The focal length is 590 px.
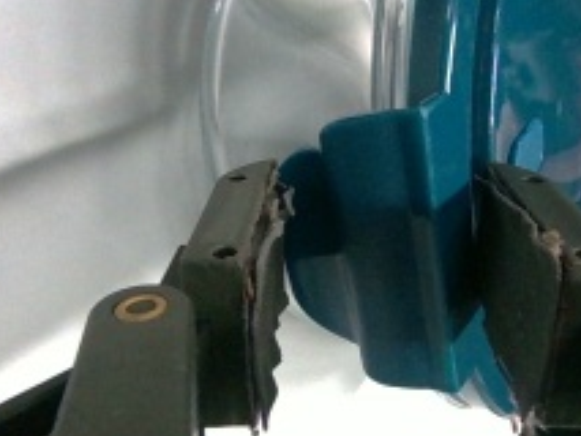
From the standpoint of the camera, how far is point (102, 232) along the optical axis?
141 mm

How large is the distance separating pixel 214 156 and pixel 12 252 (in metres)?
0.058

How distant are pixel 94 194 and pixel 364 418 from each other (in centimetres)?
10.8

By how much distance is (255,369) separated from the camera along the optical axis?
3.03 inches

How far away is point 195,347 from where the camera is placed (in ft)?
0.209

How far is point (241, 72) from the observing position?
0.532 feet

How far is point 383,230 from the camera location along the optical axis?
0.093m

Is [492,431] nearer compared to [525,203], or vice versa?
[525,203]

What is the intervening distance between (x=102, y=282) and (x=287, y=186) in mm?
60

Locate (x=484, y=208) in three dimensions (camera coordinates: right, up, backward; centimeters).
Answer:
(3.2, 0.2, -9.6)

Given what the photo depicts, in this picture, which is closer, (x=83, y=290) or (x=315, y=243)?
(x=315, y=243)

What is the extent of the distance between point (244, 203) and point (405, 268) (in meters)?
0.027

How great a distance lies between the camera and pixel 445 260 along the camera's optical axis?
0.093 meters

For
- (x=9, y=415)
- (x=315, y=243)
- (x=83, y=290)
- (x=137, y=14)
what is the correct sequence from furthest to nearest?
(x=137, y=14) > (x=83, y=290) > (x=315, y=243) > (x=9, y=415)

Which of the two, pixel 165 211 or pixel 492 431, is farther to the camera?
pixel 492 431

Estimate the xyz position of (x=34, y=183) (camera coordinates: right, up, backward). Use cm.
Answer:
(-5.6, 0.8, -13.2)

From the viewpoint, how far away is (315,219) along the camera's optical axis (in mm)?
105

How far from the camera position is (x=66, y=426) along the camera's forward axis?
52 millimetres

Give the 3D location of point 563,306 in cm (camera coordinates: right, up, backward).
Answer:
(3.2, -1.1, -6.9)

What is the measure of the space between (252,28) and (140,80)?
34mm

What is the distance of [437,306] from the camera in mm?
94

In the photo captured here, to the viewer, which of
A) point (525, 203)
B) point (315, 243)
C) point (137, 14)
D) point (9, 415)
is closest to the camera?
point (9, 415)

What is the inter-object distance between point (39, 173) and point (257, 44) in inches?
2.64
